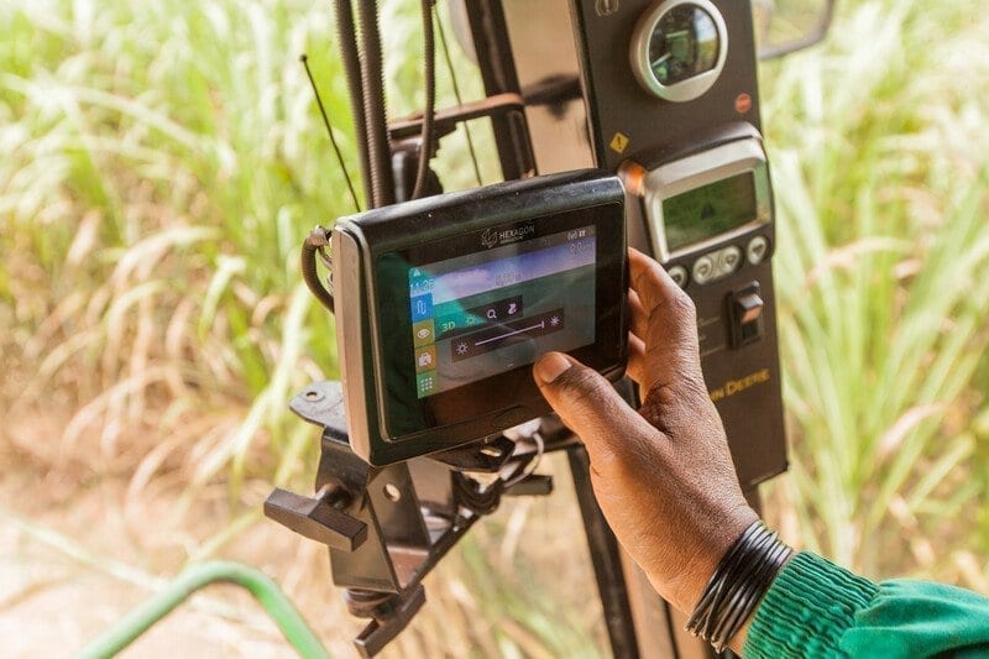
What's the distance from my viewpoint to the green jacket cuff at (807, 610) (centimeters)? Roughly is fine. The camera is 71 centimeters from the green jacket cuff at (807, 610).
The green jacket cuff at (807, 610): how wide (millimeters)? I'd put it at 70 millimeters.
